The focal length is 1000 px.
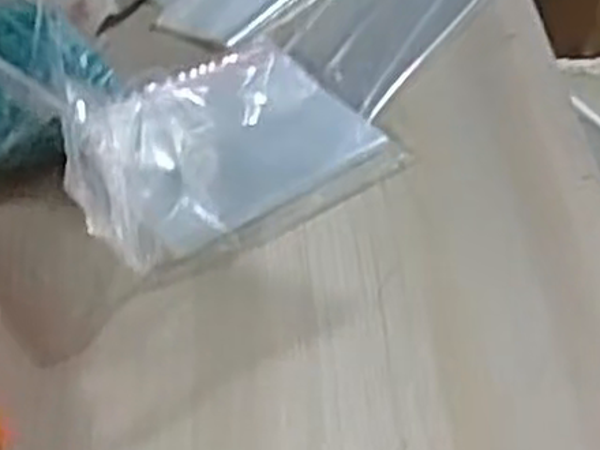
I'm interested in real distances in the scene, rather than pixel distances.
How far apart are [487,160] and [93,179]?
0.244 m

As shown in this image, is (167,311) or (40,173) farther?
(40,173)

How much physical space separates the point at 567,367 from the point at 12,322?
299mm

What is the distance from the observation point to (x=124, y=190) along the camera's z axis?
1.864ft

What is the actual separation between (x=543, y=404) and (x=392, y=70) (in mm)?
275

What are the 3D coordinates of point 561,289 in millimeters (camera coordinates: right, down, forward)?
(146, 36, 561)

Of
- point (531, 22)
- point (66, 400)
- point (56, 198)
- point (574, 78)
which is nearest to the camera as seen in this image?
point (66, 400)

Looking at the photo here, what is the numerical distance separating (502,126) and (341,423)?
0.812 ft

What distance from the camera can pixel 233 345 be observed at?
525 millimetres

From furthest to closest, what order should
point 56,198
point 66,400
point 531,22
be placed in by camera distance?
1. point 531,22
2. point 56,198
3. point 66,400

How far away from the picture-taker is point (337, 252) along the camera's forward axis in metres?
0.571

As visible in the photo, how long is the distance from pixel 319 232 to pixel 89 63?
177mm

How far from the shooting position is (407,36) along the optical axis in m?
0.713

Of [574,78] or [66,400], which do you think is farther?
[574,78]

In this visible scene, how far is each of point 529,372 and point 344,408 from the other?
0.101 metres

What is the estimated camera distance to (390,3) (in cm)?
73.7

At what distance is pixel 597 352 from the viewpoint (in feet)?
1.744

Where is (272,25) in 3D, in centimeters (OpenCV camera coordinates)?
(-2.0, -13.9, 69.9)

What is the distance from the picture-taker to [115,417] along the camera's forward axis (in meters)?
0.495

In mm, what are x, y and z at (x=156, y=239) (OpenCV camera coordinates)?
(-82, 8, 562)

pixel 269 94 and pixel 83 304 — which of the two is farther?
pixel 269 94

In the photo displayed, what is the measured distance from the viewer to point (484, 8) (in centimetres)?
72.1

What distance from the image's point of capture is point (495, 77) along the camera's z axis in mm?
682
